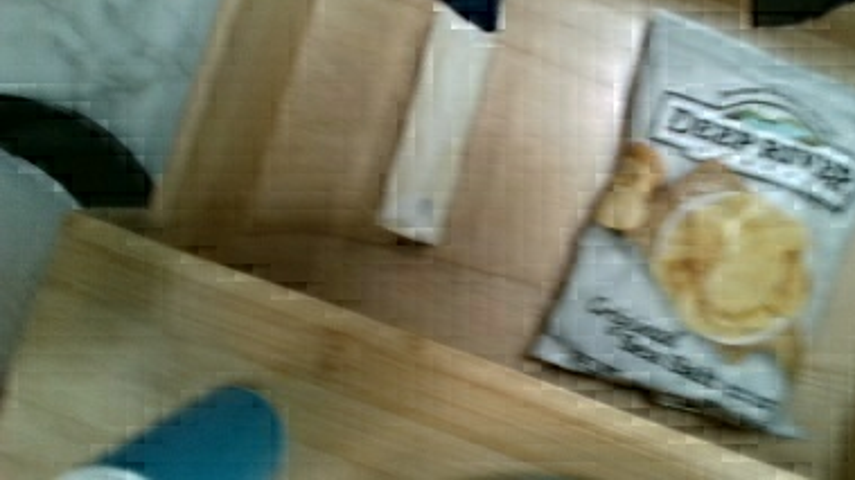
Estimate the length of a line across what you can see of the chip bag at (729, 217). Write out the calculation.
Real size ≈ 17.4 cm
Edges: (663, 399), (786, 65)
Apparent size = sqrt((786 - 663)^2 + (399 - 65)^2) = 356 px
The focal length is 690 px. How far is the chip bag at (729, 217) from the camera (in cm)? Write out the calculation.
Distance = focal length * real size / apparent size = 690 * 17.4 / 356 = 33.7 cm
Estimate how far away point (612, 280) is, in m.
0.337
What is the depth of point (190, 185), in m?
0.303
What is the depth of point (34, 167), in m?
0.379
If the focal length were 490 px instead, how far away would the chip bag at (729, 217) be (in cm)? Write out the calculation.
Distance = focal length * real size / apparent size = 490 * 17.4 / 356 = 23.9 cm
